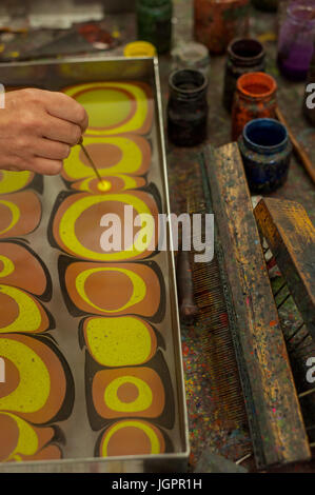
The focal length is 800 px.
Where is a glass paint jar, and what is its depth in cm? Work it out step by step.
Position in the image: (188, 107)
Endpoints: (186, 145), (189, 68)
Size in pixels = sqrt((189 - 186)^2 + (145 - 68)^2) = 77 px
Actual size ≈ 9.6 cm
Depth = focal length * actual size / size in pixels = 800 * 9.6 / 77 = 99.7 cm
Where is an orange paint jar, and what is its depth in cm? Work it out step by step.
Position in the image: (253, 100)
Endpoints: (232, 139), (268, 74)
Size in pixels = sqrt((268 - 232)^2 + (139 - 74)^2) = 74 px
Actual size ≈ 9.0 cm
Depth = focal length * actual size / size in pixels = 800 * 9.0 / 74 = 97.3 cm
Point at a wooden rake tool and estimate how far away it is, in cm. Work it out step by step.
Position in the image: (255, 317)
Endpoints: (220, 150), (283, 462)
Size in pixels = sqrt((283 - 220)^2 + (462 - 150)^2) = 318 px
Actual size ≈ 31.8 cm
Depth = focal length * actual size / size in pixels = 800 * 31.8 / 318 = 80.0 cm
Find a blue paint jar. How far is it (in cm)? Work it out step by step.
Position in the image: (266, 154)
Endpoints: (263, 119), (267, 192)
Size in pixels = sqrt((267 - 263)^2 + (192 - 119)^2) = 73 px
Actual size ≈ 8.5 cm
Depth = focal length * actual size / size in pixels = 800 * 8.5 / 73 = 93.2 cm
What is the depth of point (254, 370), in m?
0.766
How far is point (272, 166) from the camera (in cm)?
92.1
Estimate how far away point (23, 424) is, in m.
0.783
